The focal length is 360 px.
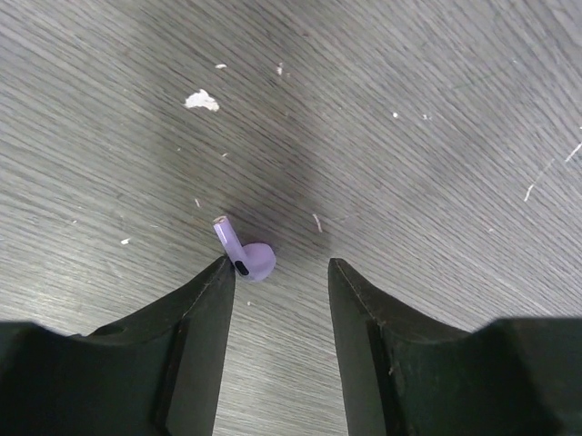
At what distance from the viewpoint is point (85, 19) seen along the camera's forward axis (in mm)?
99

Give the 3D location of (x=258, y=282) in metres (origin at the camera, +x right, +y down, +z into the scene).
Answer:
(-0.012, 0.027, 0.160)

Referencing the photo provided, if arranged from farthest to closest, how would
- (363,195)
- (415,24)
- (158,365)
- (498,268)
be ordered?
1. (498,268)
2. (363,195)
3. (415,24)
4. (158,365)

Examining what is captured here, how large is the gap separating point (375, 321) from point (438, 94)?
0.088m

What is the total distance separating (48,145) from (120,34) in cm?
4.4

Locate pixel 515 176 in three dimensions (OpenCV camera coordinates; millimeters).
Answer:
(97, -19, 150)

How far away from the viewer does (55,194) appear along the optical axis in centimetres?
12.4

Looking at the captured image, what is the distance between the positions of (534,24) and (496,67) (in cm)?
1.6

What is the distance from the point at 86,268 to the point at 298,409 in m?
0.152

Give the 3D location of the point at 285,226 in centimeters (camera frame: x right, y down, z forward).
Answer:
(0.0, 0.2, 14.6)

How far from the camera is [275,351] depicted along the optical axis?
18.7 cm

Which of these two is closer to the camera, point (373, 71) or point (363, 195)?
point (373, 71)

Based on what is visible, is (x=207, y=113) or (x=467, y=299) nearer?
(x=207, y=113)

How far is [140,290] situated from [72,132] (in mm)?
70

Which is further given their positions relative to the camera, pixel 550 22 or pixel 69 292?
pixel 69 292

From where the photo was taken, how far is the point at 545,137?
0.142 m

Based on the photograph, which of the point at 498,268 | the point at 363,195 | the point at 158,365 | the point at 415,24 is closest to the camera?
the point at 158,365

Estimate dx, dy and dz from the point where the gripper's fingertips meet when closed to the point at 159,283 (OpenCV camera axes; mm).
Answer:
(-52, 9, 3)

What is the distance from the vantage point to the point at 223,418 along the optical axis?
0.697 ft

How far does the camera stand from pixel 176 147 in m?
0.122

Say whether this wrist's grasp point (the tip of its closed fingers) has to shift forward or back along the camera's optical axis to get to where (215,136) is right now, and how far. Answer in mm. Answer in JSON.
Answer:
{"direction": "back", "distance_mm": 27}

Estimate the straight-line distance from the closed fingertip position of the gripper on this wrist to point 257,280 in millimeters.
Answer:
14

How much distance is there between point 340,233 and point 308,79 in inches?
2.55

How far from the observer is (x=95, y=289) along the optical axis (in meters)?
0.148

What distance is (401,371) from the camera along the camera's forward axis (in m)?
0.058

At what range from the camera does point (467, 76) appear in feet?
0.407

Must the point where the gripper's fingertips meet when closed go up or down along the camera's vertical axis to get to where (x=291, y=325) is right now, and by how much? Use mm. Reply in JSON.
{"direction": "down", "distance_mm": 34}
